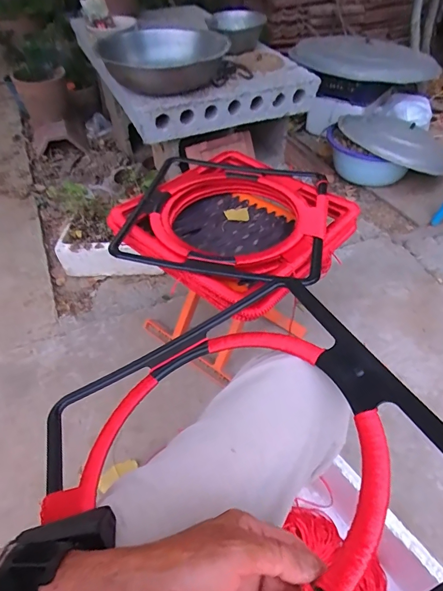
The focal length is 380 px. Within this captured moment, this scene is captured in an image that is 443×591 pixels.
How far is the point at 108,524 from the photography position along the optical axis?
0.295 metres

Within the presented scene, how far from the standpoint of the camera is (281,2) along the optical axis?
1.897 m

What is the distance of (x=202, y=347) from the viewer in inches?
17.02

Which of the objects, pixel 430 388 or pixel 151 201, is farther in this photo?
pixel 430 388

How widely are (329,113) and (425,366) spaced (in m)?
1.165

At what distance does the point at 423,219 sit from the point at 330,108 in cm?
63.0

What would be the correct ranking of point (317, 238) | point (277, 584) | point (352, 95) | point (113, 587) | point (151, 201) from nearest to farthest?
1. point (113, 587)
2. point (277, 584)
3. point (317, 238)
4. point (151, 201)
5. point (352, 95)

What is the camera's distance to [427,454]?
75.2cm

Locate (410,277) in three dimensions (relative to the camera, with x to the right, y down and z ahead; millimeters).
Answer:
(531, -50, 1082)

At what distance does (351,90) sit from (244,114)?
78.5 cm

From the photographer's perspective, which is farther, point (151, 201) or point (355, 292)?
point (355, 292)

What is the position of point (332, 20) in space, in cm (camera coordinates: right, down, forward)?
(59.9, -148.4, 207.7)

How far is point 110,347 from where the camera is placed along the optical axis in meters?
0.929

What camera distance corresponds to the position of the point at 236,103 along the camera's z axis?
0.931m

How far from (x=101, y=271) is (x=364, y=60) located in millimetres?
1260

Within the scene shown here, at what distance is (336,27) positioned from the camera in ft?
6.923

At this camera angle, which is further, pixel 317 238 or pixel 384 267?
pixel 384 267

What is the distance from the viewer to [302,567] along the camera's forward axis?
0.818ft

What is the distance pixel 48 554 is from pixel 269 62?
1.190 metres

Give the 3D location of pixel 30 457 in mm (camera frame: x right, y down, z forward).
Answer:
(-353, 300, 712)

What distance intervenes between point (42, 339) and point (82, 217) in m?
0.393

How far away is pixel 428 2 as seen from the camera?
1.905 metres

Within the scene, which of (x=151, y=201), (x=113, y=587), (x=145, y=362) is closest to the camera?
(x=113, y=587)
